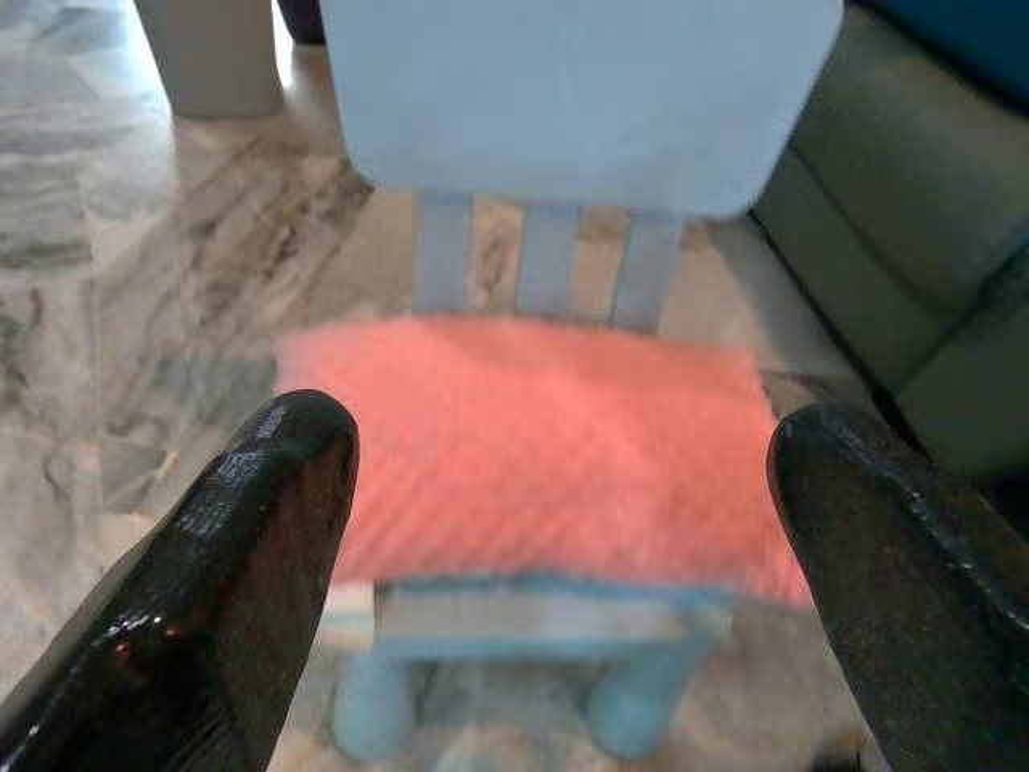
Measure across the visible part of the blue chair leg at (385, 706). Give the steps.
Actual size: about 7.3 cm
Edges: (335, 706), (415, 706)
Size in pixels = 415 - 335 = 80 px
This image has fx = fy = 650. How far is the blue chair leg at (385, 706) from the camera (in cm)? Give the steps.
Depth = focal length * actual size / size in pixels = 650 * 7.3 / 80 = 59.3 cm
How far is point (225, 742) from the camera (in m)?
0.064
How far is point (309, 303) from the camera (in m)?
1.037
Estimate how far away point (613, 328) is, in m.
0.571
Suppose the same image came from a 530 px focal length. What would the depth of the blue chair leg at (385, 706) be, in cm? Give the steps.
Depth = focal length * actual size / size in pixels = 530 * 7.3 / 80 = 48.4 cm
